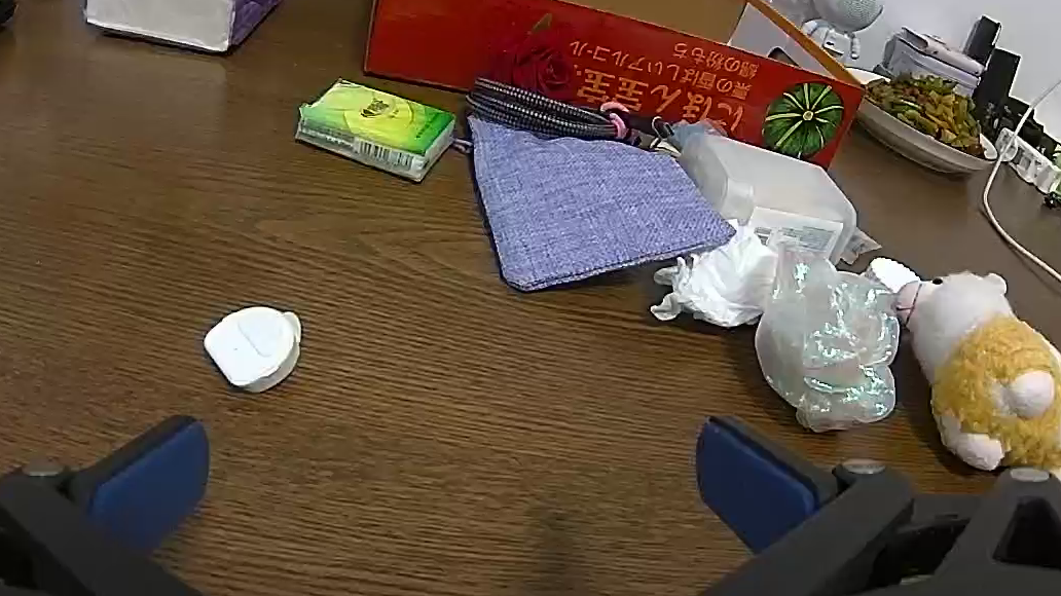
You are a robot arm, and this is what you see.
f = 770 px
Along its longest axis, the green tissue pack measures 7.2 cm.
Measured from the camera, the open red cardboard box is 43.9 cm away.
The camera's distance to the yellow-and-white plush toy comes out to 24.3 cm.
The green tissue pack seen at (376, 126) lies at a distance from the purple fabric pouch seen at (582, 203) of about 10.2 cm.
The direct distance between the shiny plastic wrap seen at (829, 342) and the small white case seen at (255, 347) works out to 19.7 cm.
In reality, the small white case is 3.1 cm wide.
